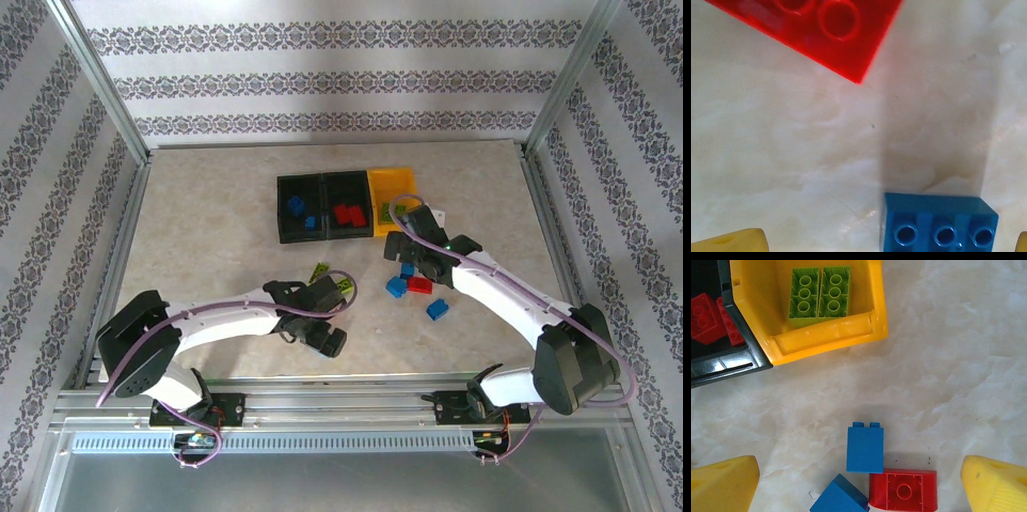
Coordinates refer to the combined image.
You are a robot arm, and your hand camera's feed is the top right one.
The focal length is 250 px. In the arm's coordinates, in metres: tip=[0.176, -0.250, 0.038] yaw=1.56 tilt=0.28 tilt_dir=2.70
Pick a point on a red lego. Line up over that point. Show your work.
Red lego: pixel (817, 29)
Spot straight below the gripper: (889, 231)
Offset right in the picture ≈ -0.025 m
Offset up in the picture ≈ 0.076 m
Picture right, in the arm's axes = (cos(yaw), sin(yaw)) = (cos(1.56), sin(1.56)) = (0.011, 1.000)
Picture up, in the arm's axes = (-sin(yaw), cos(yaw)) = (-1.000, 0.011)
Move = offset right × picture right + offset up × picture up = -0.025 × (0.011, 1.000) + 0.076 × (-1.000, 0.011) = (-0.076, -0.024) m
Target = tip + move = (0.176, -0.250) + (-0.076, -0.024) = (0.100, -0.274) m
Length of the move = √((-0.076)² + (-0.024)²) = 0.080 m
Lined up already (within 0.02 m)? 0.080 ≥ 0.02, so no
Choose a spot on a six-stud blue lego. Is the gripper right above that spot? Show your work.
Six-stud blue lego: pixel (938, 242)
Spot straight below the gripper: (889, 231)
Offset right in the picture ≈ 0.019 m
Offset up in the picture ≈ -0.003 m
Picture right, in the arm's axes = (cos(yaw), sin(yaw)) = (cos(1.56), sin(1.56)) = (0.011, 1.000)
Picture up, in the arm's axes = (-sin(yaw), cos(yaw)) = (-1.000, 0.011)
Move = offset right × picture right + offset up × picture up = 0.019 × (0.011, 1.000) + (-0.003) × (-1.000, 0.011) = (0.003, 0.019) m
Target = tip + move = (0.176, -0.250) + (0.003, 0.019) = (0.179, -0.231) m
Length of the move = √(0.003² + 0.019²) = 0.019 m
Lined up (within 0.02 m)? 0.019 < 0.02, so yes
